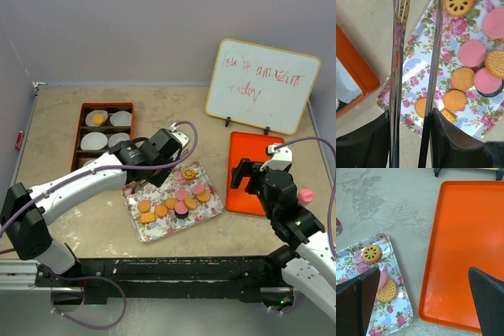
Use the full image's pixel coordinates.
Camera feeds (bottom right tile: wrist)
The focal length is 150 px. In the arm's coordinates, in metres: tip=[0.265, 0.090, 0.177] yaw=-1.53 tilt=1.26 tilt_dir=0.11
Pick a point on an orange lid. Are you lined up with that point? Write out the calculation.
Orange lid: at (484, 245)
Where the gripper would land, going straight down: (442, 290)
Gap right in the image ≈ 0.091 m
Gap up in the image ≈ 0.088 m
Image right, in the arm's axes = (cos(yaw), sin(yaw)) = (cos(-1.53), sin(-1.53)) = (0.041, -0.999)
Image up, in the arm's axes = (-sin(yaw), cos(yaw)) = (0.999, 0.041)
Move = gap right × image right + gap up × image up = 0.091 × (0.041, -0.999) + 0.088 × (0.999, 0.041) = (0.092, -0.087) m
Goal = tip + move = (0.265, 0.090) + (0.092, -0.087) = (0.357, 0.003) m
Distance to move = √(0.092² + (-0.087)²) = 0.127 m
Lined up (within 0.02 m)? 0.127 ≥ 0.02, so no
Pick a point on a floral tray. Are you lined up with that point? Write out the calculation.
Floral tray: at (393, 315)
Where the gripper would land, going straight down: (442, 290)
Gap right in the image ≈ -0.100 m
Gap up in the image ≈ -0.047 m
Image right, in the arm's axes = (cos(yaw), sin(yaw)) = (cos(-1.53), sin(-1.53)) = (0.041, -0.999)
Image up, in the arm's axes = (-sin(yaw), cos(yaw)) = (0.999, 0.041)
Move = gap right × image right + gap up × image up = -0.100 × (0.041, -0.999) + (-0.047) × (0.999, 0.041) = (-0.051, 0.098) m
Goal = tip + move = (0.265, 0.090) + (-0.051, 0.098) = (0.214, 0.188) m
Distance to move = √((-0.051)² + 0.098²) = 0.110 m
Lined up (within 0.02 m)? 0.110 ≥ 0.02, so no
